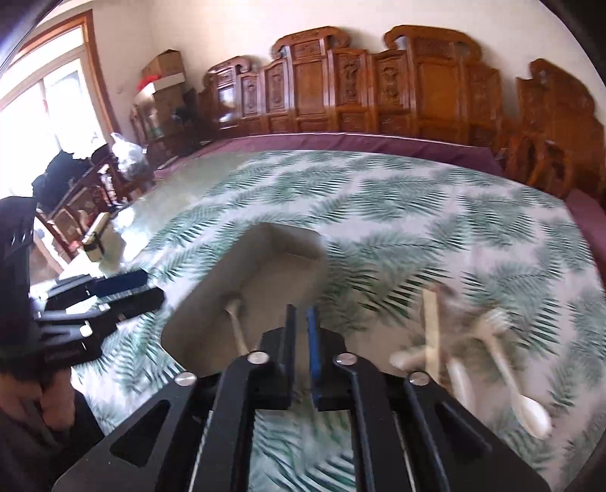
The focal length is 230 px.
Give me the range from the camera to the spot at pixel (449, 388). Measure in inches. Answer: Around 6.0 inches.
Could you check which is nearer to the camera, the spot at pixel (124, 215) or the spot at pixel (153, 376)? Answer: The spot at pixel (153, 376).
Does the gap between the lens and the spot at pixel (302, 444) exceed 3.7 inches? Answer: Yep.
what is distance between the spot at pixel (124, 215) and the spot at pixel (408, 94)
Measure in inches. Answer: Around 53.2 inches.
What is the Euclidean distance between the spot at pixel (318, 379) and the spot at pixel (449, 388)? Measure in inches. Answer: Around 6.6 inches.
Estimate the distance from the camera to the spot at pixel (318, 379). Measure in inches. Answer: Around 2.9 inches.
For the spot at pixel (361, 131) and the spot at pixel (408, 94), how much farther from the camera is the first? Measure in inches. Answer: Around 9.1 inches.
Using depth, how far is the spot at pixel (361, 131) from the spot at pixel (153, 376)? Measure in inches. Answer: Around 51.2 inches.
